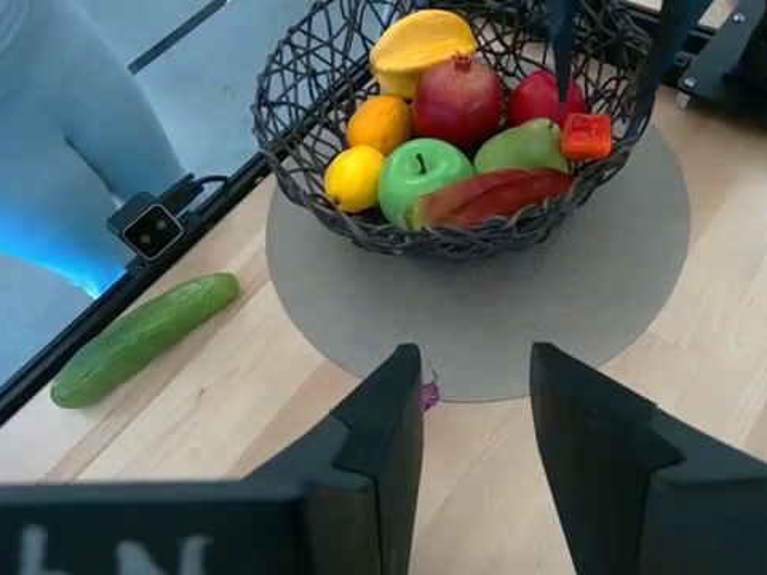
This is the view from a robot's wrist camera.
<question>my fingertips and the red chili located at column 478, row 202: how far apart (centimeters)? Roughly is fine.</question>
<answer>~26 cm</answer>
